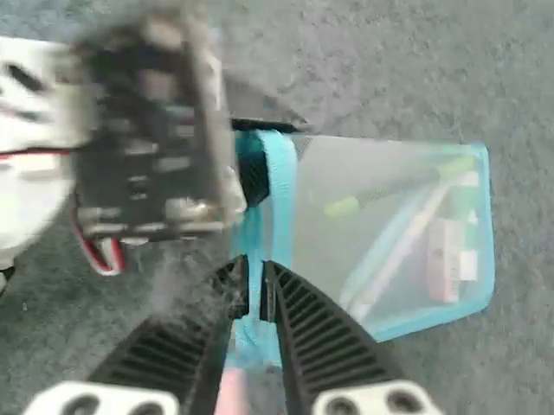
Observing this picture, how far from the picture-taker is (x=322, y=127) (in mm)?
291

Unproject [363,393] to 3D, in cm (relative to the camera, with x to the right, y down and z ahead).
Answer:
(1.5, 3.6, 7.6)

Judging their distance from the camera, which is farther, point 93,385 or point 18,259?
point 18,259

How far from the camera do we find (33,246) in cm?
23.8

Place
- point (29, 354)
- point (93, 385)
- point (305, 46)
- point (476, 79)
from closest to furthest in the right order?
point (93, 385) < point (29, 354) < point (305, 46) < point (476, 79)

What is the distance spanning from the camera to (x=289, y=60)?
0.29 m

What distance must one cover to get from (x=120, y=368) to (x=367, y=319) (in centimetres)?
21.1

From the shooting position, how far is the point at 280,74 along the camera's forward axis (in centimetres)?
29.0

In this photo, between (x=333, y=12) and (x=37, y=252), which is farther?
(x=333, y=12)

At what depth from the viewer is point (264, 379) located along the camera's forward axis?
0.842 feet

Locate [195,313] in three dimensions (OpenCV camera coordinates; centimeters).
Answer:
(-2.4, 2.8, 10.3)

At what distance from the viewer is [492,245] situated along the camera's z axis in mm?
307

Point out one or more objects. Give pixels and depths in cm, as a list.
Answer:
- pouch (389,233): 27.2 cm
- stationery (408,217): 27.8 cm

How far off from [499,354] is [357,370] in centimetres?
27.1

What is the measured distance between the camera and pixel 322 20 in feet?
1.00

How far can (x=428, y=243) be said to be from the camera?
28.1cm

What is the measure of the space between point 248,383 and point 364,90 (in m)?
0.23

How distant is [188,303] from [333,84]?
0.24m
